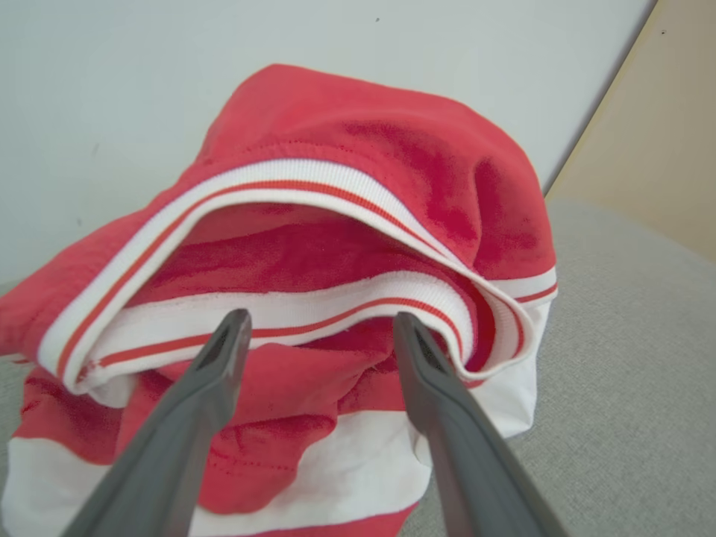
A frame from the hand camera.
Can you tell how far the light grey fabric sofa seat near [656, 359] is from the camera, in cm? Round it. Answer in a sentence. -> In camera coordinates, the light grey fabric sofa seat near [656, 359] has a depth of 25 cm.
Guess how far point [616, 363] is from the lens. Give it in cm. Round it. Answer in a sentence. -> From the look of it, point [616, 363] is 23 cm from the camera.
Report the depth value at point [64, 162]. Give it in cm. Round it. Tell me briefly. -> Point [64, 162] is at a depth of 38 cm.
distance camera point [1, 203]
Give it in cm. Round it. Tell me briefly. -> The depth of point [1, 203] is 37 cm.
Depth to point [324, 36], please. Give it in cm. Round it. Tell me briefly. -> The distance from the camera to point [324, 36] is 48 cm.
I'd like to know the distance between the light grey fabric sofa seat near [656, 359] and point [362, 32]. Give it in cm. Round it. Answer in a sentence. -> The light grey fabric sofa seat near [656, 359] and point [362, 32] sit about 50 cm from each other.
